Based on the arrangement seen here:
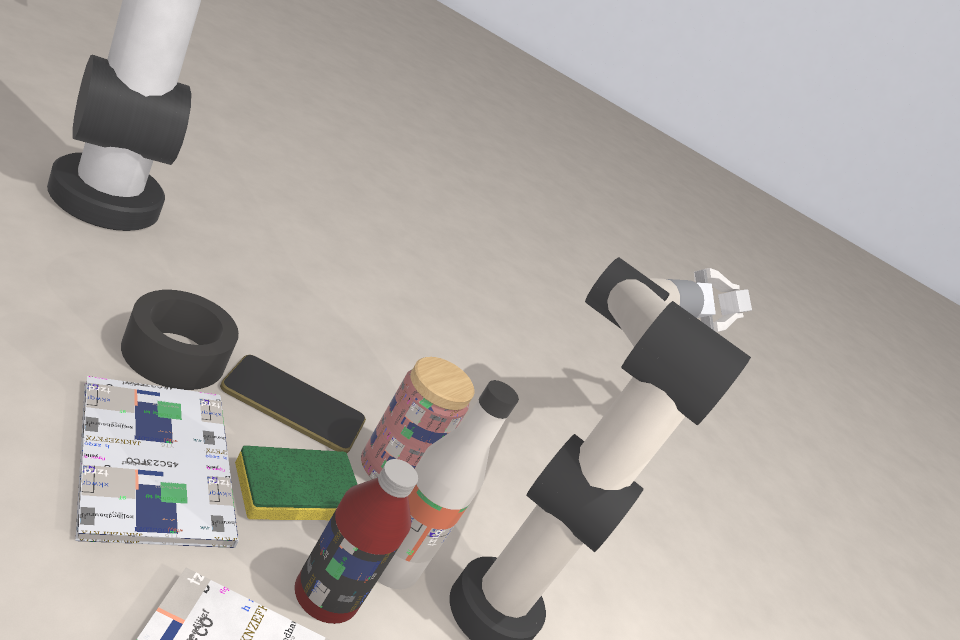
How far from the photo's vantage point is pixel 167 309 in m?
0.875

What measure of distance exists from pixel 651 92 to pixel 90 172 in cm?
300.3

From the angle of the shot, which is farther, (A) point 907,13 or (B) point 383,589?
(A) point 907,13

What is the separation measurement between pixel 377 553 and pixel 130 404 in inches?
11.85

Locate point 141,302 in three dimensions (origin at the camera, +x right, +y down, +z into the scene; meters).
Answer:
(-0.357, -0.018, 0.841)

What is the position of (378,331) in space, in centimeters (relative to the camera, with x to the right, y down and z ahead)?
(-14.2, 1.6, 111.3)

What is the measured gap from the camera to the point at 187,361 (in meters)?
0.816

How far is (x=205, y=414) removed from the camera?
809mm

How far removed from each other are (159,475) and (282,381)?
0.214m

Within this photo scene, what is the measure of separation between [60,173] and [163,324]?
0.877 feet

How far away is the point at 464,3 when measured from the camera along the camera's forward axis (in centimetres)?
354.9

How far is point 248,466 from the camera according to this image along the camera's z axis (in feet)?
2.497

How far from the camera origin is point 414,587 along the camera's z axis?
77.3 cm

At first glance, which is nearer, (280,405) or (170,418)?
(170,418)

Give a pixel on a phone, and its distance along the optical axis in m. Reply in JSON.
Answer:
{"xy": [294, 403], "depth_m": 0.892}

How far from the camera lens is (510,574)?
0.737 m

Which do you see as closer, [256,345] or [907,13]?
[256,345]

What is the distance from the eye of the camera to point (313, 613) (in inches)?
27.13
